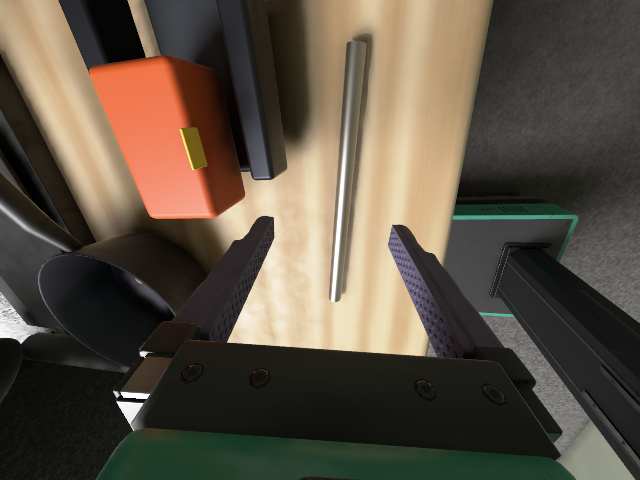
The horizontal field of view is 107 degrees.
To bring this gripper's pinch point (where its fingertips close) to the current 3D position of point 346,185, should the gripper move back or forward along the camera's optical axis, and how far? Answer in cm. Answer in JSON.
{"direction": "forward", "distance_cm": 6.5}

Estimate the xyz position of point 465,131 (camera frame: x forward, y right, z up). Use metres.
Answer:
(0.211, 0.129, 0.096)

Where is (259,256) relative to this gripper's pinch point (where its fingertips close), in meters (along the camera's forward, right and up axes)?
(-0.035, -0.042, -0.015)

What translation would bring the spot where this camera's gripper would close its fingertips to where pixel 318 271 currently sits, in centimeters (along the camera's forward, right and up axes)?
(13.6, -1.0, -4.6)

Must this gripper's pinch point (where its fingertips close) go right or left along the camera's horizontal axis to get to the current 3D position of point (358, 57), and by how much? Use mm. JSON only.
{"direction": "right", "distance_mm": 22}

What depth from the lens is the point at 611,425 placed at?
1.392 ft

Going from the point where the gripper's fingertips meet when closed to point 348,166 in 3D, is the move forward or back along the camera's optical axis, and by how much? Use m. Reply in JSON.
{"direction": "forward", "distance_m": 0.056}

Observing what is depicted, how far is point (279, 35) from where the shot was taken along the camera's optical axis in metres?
0.200

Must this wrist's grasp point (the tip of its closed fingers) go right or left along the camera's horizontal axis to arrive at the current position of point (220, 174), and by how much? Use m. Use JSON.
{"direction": "left", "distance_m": 0.083}

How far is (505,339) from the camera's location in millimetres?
1209

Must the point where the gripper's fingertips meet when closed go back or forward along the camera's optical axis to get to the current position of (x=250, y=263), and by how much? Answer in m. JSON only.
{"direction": "back", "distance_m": 0.052}

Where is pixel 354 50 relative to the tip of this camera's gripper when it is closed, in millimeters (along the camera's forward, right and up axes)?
(16, 18, 140)

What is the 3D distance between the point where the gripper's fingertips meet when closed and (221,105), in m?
0.126

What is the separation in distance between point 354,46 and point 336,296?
247 millimetres

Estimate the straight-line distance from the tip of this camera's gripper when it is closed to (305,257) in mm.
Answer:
135

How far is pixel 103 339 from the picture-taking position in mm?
342

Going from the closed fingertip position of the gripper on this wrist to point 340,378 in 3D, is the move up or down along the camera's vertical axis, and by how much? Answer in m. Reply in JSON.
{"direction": "down", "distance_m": 0.038}

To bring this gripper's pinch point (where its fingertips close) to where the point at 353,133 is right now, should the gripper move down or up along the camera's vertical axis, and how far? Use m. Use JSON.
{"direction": "up", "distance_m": 0.088}
